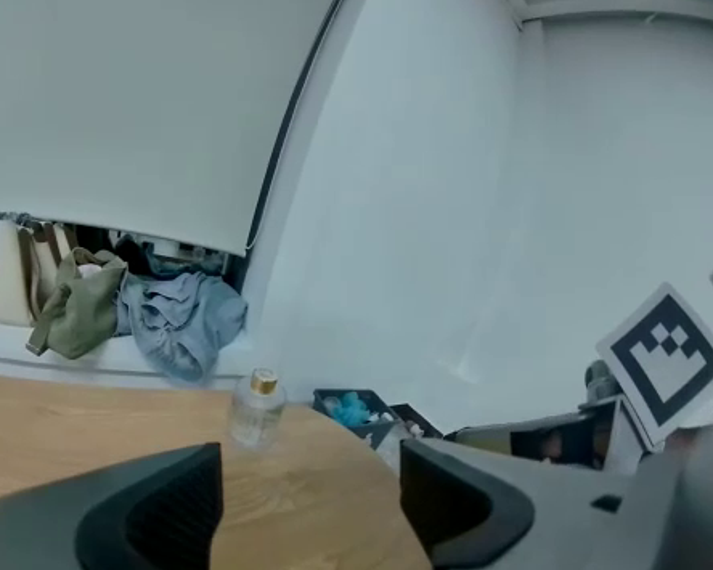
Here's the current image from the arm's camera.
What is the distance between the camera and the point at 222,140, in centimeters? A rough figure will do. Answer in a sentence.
The range from the camera to the point at 222,140 is 62 cm.
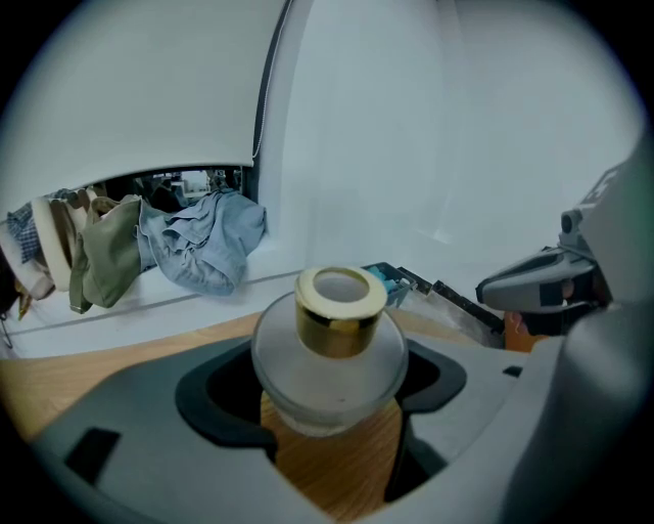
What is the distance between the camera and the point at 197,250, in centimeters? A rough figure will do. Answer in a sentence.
The range from the camera to the point at 197,250 is 31 cm.
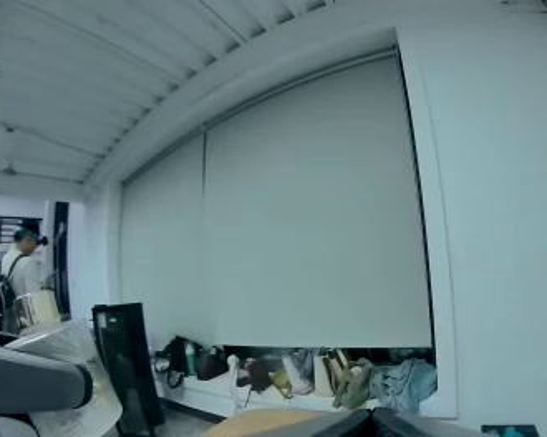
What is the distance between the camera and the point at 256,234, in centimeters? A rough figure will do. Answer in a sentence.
The range from the camera to the point at 256,234 is 191 cm.
